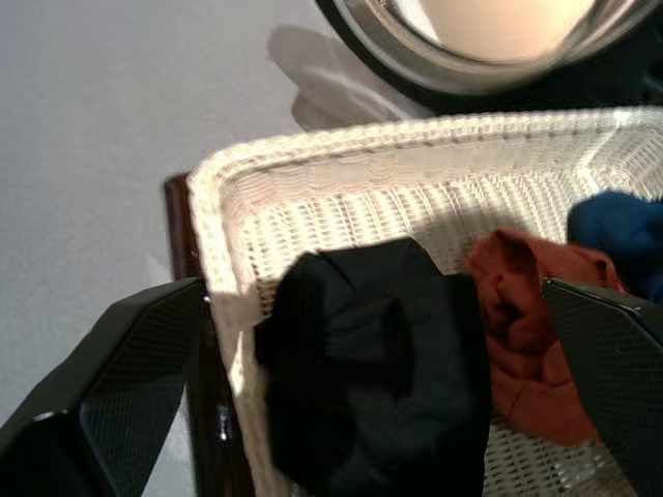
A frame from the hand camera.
The image puts pixel 217,389 at a depth of 27 cm.
By my estimate, pixel 466,172 is 35 cm from the camera.
Pixel 338,163 appears at a camera distance of 28 cm.
Pixel 518,239 and pixel 91,110 differ in depth, and the closer of them is pixel 518,239.
Going straight from pixel 518,239 to pixel 249,20 covers 70 cm.
The 3D distance between pixel 338,163 and pixel 466,172 comes to 13 cm.
The segment joining pixel 173,120 and pixel 217,389 has a length of 57 cm.
